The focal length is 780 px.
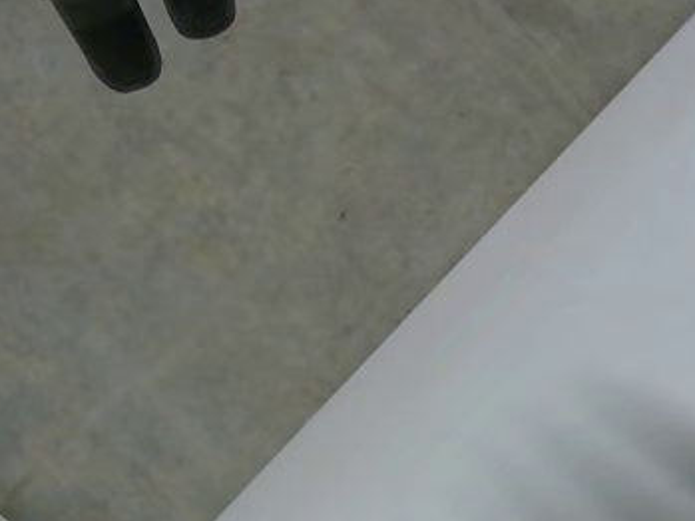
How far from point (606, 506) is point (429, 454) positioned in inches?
6.27

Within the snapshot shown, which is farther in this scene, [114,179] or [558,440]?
[114,179]

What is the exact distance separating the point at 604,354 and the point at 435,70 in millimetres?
359

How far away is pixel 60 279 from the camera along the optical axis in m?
0.635

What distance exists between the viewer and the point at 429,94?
2.131 feet

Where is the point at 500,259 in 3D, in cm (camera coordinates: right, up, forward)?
(11.5, 0.1, 57.9)

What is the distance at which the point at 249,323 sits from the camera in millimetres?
657

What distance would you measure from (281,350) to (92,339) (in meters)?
0.149

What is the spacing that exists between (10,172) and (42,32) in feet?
0.353

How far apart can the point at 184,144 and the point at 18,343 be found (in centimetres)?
20.2

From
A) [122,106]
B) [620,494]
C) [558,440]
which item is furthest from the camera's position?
[122,106]

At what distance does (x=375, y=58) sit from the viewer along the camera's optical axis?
641 millimetres

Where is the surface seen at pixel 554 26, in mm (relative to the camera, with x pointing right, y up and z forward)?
(178, 201, 654)

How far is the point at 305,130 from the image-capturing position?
642mm

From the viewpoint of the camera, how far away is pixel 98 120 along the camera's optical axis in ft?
2.043

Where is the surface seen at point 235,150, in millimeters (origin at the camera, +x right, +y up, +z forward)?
(-87, 88, 637)

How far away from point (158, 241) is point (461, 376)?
289 mm

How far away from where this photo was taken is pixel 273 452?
67.3 centimetres

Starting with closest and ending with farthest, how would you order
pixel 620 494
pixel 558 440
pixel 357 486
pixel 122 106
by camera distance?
pixel 620 494 → pixel 558 440 → pixel 357 486 → pixel 122 106

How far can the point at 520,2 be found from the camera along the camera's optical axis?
2.127 ft

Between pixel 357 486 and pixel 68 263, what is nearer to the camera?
pixel 357 486

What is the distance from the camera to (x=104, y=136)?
24.60 inches
